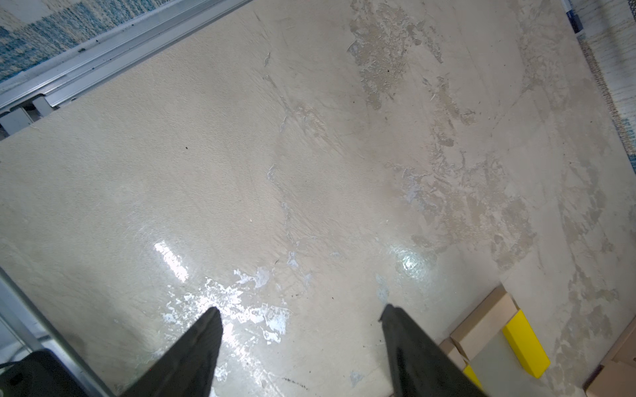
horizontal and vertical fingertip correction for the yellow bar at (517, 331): 0.265 meters to the right and 0.187 meters down.
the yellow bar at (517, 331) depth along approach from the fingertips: 0.116 meters.
